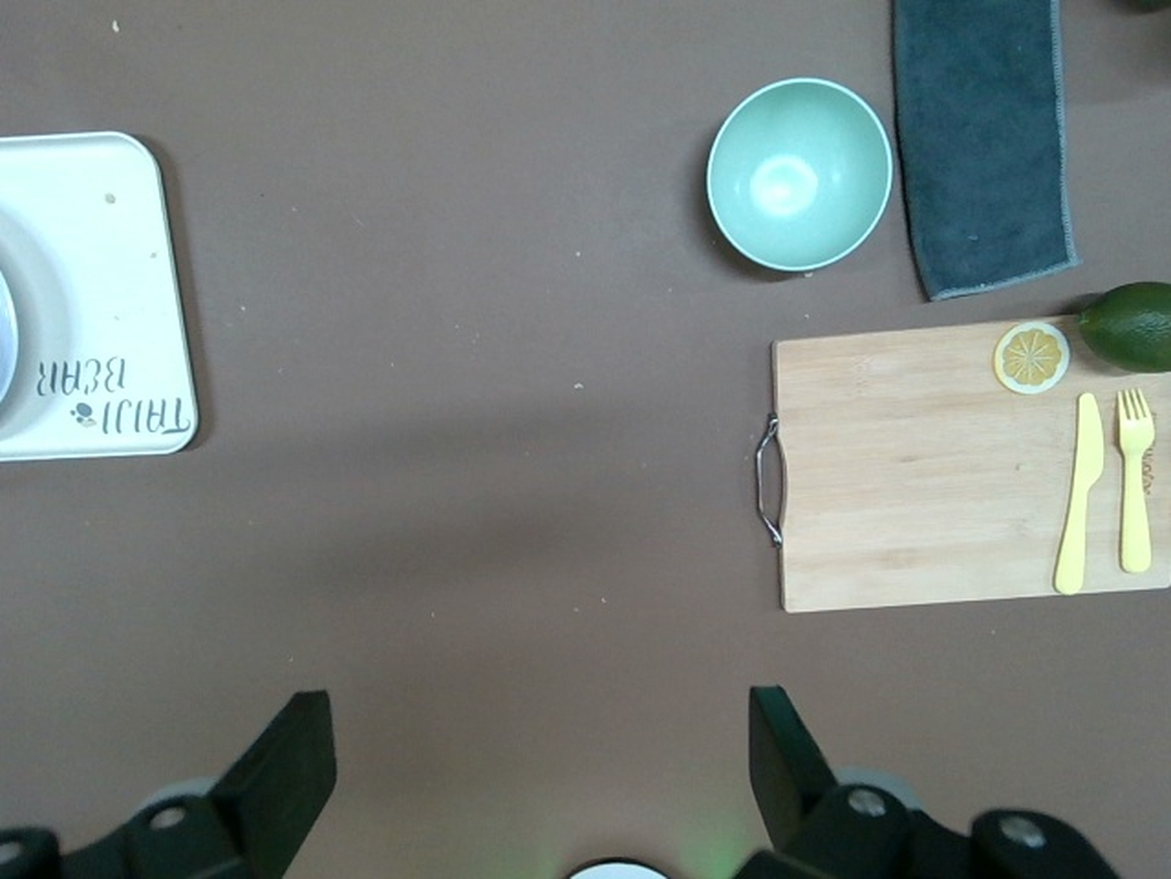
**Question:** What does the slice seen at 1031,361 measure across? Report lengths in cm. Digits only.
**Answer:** 6.0

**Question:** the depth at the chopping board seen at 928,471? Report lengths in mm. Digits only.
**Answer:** 591

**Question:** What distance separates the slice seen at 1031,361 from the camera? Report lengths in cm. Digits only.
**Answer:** 56.8

